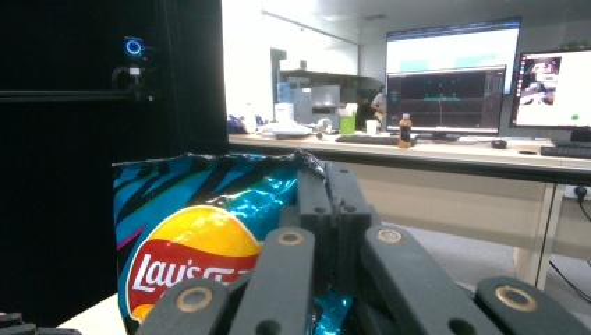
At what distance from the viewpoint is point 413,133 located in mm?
1782

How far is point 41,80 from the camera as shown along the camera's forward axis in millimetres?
1087

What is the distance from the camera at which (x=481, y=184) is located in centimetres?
136.8

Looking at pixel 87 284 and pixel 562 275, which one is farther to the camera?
pixel 562 275

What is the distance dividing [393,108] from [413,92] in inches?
5.37

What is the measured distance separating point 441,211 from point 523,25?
340.3cm

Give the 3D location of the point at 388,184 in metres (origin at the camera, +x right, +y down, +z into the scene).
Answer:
(0.483, 0.087, 1.576)

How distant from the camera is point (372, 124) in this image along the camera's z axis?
1.870 meters

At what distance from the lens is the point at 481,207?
139.0 cm

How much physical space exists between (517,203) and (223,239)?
157.4cm

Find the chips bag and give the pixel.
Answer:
(198, 242)

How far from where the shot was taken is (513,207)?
4.358 ft

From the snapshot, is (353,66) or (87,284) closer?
(87,284)

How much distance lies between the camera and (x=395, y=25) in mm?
4216

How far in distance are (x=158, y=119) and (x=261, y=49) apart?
2.809 m

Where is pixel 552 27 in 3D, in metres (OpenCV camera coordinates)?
(2.934, -1.606, 3.439)

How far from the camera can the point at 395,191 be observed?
1567 millimetres
